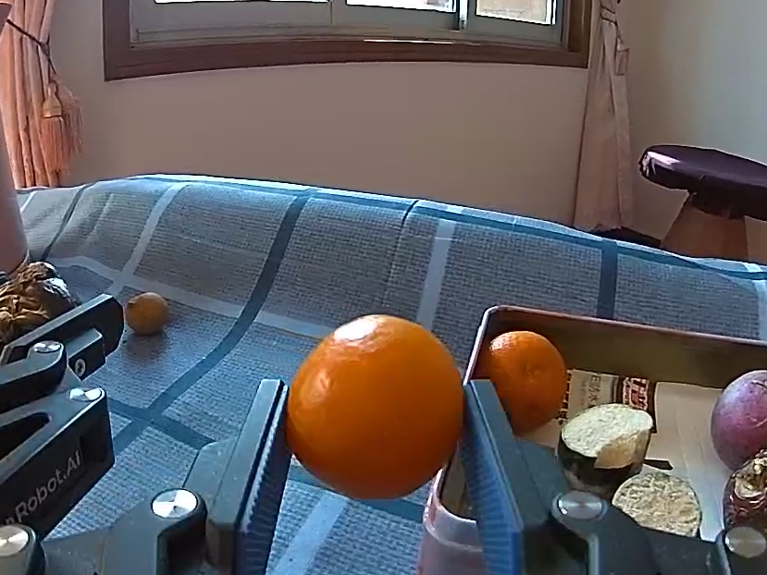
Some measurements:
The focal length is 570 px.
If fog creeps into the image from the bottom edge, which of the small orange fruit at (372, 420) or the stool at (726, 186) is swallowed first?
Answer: The small orange fruit.
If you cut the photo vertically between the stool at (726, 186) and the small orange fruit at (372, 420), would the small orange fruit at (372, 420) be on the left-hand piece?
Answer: Yes.
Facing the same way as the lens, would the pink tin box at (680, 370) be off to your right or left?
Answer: Right.
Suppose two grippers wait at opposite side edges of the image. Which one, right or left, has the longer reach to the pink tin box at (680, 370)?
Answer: Left.
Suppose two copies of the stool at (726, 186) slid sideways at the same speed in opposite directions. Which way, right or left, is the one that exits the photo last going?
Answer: Left.
